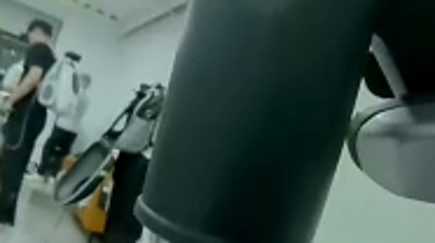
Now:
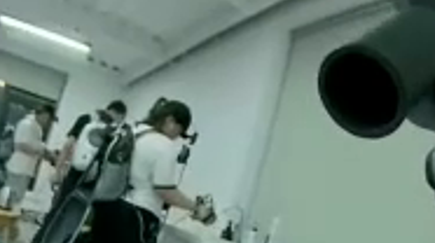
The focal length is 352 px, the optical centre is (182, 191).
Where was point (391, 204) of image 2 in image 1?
hidden
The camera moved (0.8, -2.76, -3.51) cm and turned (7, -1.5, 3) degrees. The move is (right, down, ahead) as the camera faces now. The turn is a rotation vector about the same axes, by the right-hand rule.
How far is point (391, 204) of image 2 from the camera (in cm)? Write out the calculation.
In image 1: hidden, so can't triangulate
Depth ≈ 171.4 cm
